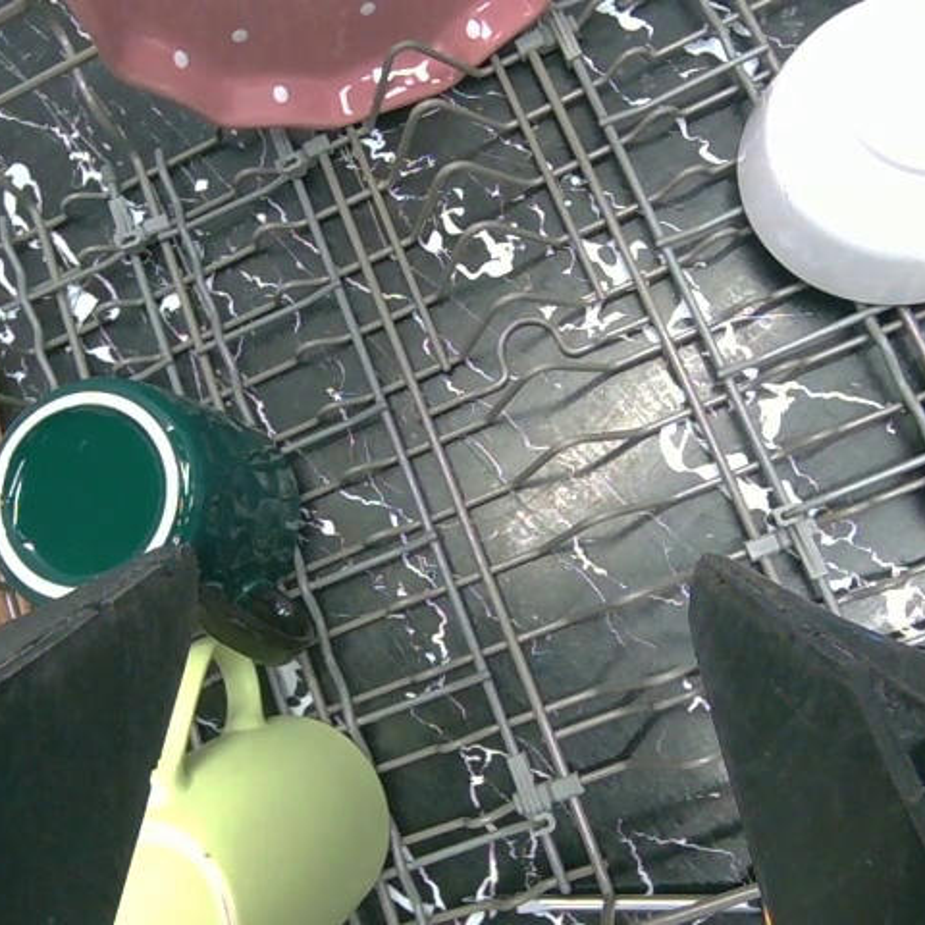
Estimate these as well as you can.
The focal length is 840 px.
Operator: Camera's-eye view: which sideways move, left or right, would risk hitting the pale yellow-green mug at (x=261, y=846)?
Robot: left
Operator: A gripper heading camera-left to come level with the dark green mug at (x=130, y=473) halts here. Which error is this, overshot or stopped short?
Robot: stopped short
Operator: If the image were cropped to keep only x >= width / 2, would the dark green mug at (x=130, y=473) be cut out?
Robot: yes
